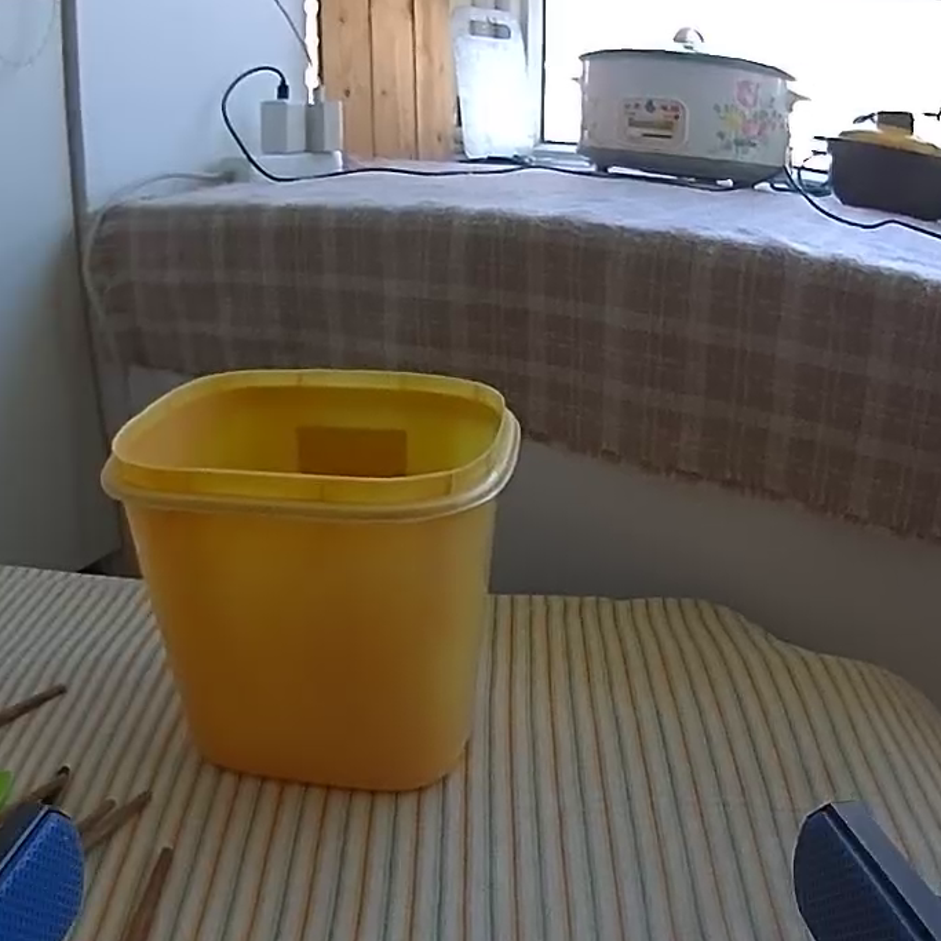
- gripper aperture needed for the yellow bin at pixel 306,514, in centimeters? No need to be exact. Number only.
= 12
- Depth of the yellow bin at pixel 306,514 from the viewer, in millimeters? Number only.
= 253
